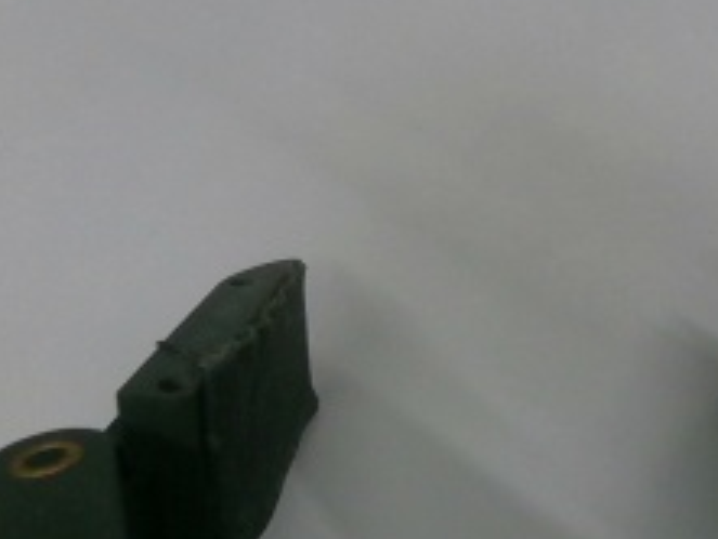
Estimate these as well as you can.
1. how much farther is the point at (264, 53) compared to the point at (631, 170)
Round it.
2 centimetres.
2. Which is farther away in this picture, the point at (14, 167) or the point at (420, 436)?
The point at (14, 167).
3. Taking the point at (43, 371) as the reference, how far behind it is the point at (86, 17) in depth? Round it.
3 centimetres.
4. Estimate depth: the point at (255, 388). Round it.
8 centimetres.
